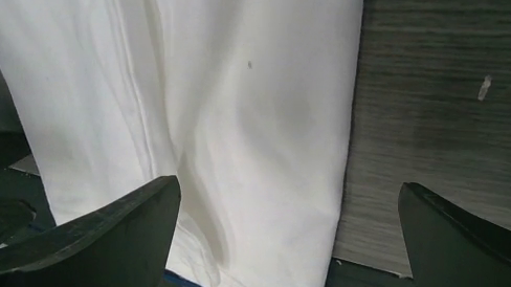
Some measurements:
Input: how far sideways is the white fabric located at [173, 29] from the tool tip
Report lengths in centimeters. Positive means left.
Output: +4.8
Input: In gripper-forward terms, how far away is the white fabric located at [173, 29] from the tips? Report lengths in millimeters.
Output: 63
